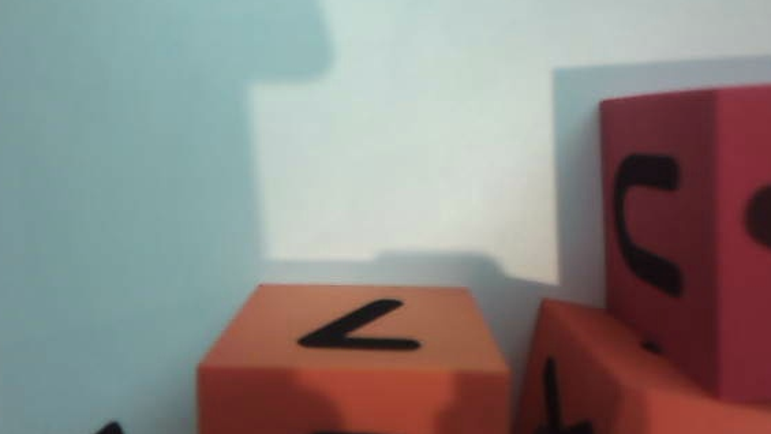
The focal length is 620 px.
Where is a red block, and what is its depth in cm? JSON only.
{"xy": [706, 171], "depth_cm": 9.9}
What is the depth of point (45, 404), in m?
0.15
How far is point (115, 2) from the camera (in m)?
0.14
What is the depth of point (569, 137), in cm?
14.6
